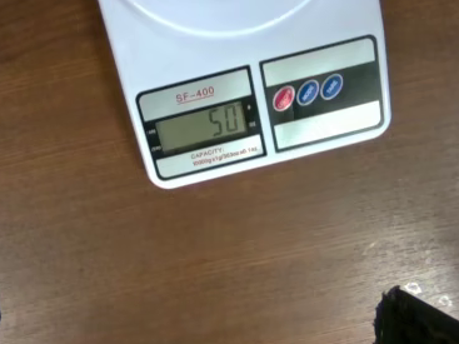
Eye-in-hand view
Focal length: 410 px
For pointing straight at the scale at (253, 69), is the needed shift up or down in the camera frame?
up

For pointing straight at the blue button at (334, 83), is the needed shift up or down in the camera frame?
up

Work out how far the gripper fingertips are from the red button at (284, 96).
171 mm

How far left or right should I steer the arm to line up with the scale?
right 34 mm

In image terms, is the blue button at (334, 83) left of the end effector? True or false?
false

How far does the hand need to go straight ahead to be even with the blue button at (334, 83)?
164 mm

